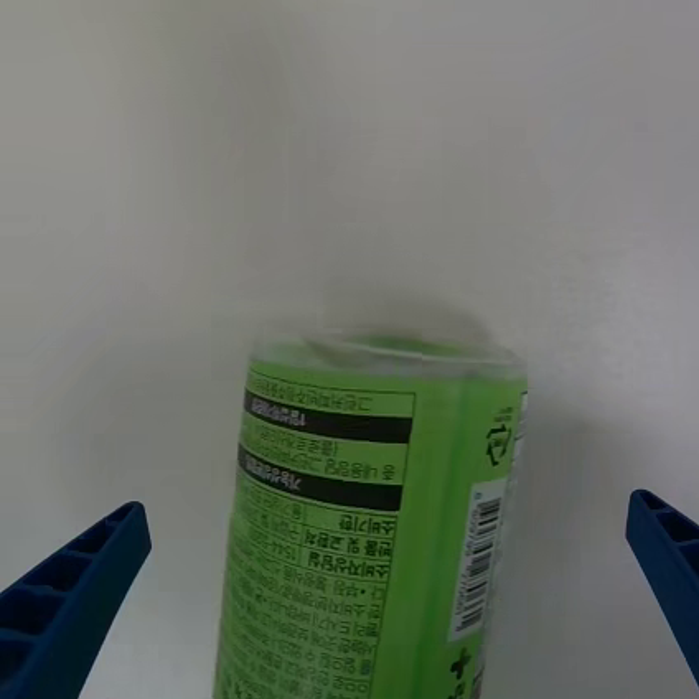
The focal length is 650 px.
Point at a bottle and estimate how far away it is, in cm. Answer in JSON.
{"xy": [371, 594], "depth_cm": 12.2}
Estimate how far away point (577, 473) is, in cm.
17.1
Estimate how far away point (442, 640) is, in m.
0.129
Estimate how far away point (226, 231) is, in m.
0.184
